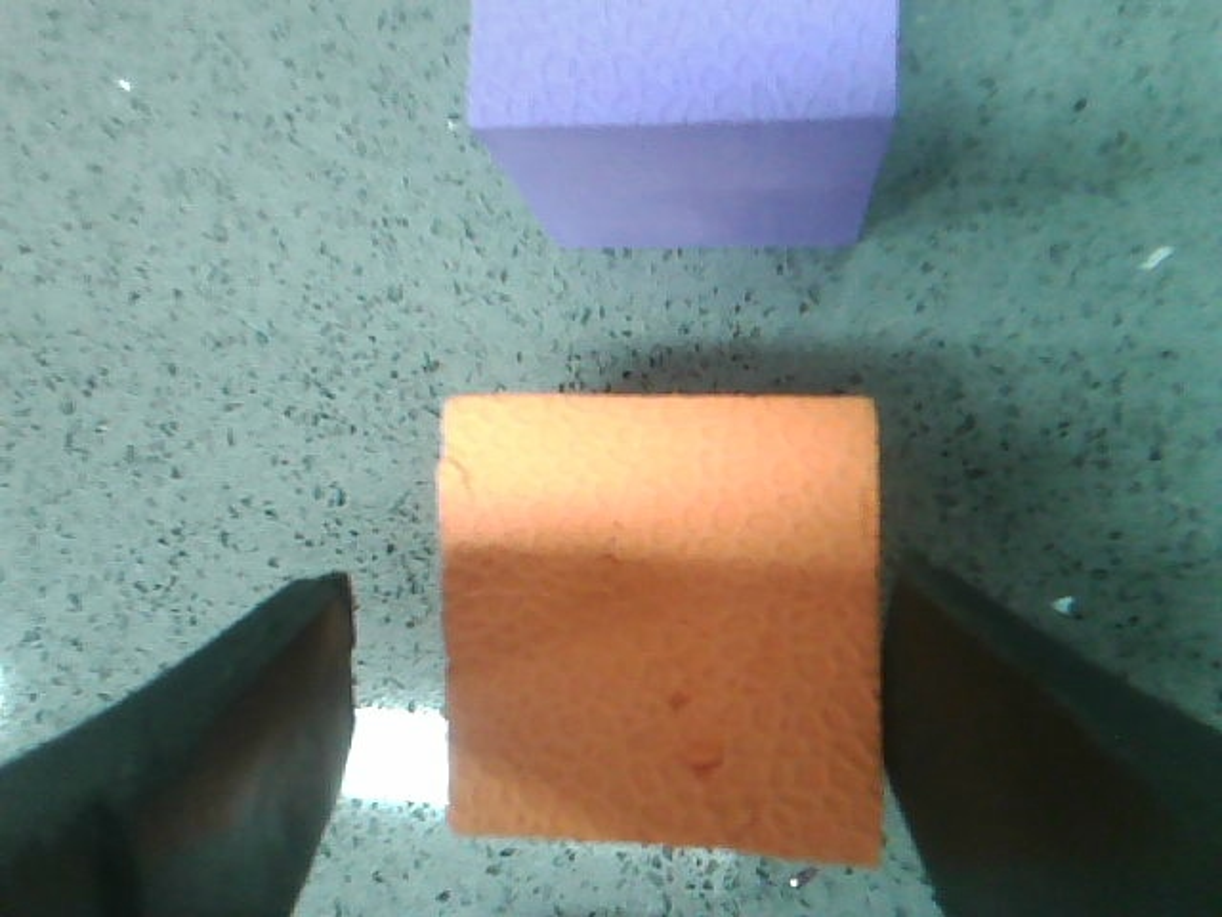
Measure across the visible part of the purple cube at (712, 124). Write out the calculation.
True span ≈ 6.0 cm
Edge pixels: (470, 124), (892, 124)
Apparent span = 892 − 470 = 422 px
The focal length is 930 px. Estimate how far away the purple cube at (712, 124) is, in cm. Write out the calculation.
Depth = focal length × true span / apparent span = 930 × 6.0 / 422 = 13.2 cm
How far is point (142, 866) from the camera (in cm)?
6.8
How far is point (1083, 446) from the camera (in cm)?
17.4
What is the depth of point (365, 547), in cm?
19.6
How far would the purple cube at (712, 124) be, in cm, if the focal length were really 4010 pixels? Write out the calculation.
Depth = focal length × true span / apparent span = 4010 × 6.0 / 422 = 57.0 cm
